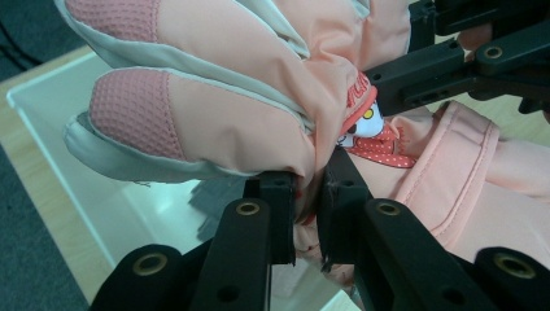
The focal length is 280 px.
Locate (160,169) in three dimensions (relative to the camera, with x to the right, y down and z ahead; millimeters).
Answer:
(-34, 4, 83)

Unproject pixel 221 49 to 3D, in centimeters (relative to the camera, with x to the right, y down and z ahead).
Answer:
(-1.5, -2.9, 7.7)

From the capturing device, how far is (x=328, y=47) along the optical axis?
89 mm

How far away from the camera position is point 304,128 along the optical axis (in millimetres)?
87

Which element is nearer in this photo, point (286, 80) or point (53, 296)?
point (286, 80)

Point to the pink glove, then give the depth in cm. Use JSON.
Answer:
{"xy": [260, 97], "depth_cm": 8.3}

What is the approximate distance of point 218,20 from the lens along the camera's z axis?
2.97 inches

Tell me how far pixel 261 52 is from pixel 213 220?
27.8 cm

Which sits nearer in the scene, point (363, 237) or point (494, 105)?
point (363, 237)

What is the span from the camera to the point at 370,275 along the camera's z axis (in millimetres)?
68

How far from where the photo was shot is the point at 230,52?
0.08 m

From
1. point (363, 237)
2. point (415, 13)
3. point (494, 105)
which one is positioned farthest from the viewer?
point (494, 105)

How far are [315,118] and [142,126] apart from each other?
49 millimetres

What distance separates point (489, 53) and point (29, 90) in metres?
0.31

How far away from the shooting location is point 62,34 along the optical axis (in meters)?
1.15

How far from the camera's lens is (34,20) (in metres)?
1.16

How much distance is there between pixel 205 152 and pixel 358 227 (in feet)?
0.15

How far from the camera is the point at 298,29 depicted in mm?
85
